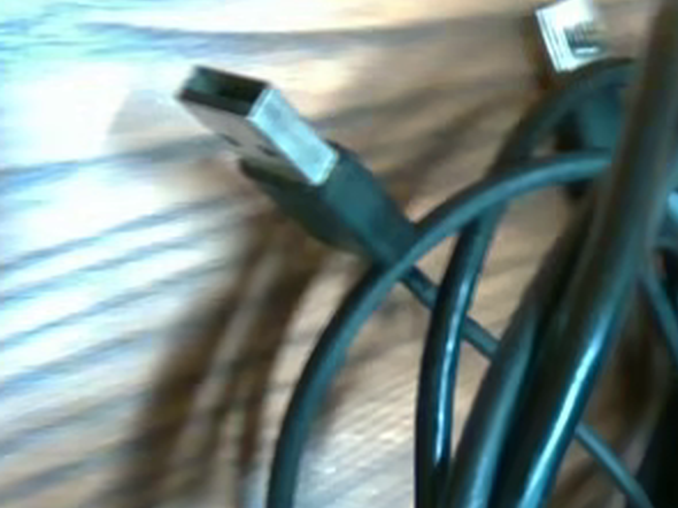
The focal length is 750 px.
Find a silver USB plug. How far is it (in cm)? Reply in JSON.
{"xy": [244, 111], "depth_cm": 7.7}
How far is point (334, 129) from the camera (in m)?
0.11
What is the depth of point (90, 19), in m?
0.09
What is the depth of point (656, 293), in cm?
14.8
